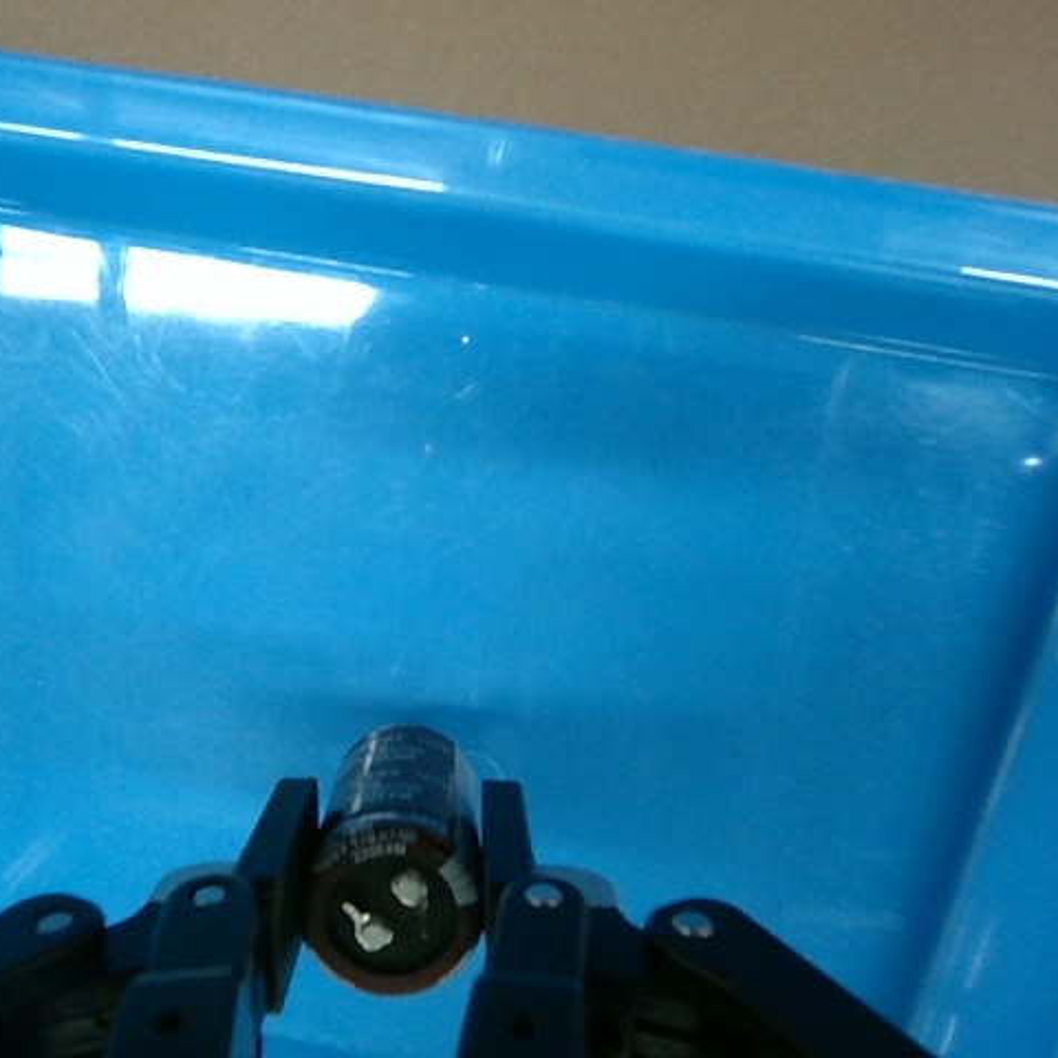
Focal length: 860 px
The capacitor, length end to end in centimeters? About 5 cm.
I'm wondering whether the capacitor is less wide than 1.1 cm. Nope.
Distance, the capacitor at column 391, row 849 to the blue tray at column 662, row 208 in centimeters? About 11 cm.
